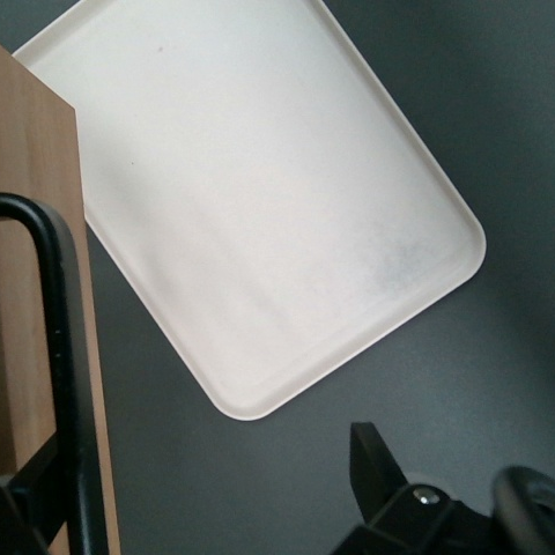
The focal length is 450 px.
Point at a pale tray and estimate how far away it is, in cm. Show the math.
Position in the image: (268, 202)
Endpoints: (109, 254), (371, 73)
Span in pixels = sqrt((371 - 109)^2 + (254 - 73)^2) = 318 px
Real span ≈ 27.0 cm
Depth = focal length * real span / span in pixels = 450 * 27.0 / 318 = 38.2 cm
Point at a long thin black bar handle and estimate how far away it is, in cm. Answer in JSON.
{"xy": [41, 219], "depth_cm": 13.0}
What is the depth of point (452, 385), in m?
0.379
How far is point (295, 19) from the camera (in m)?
0.373
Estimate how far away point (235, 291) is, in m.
0.386
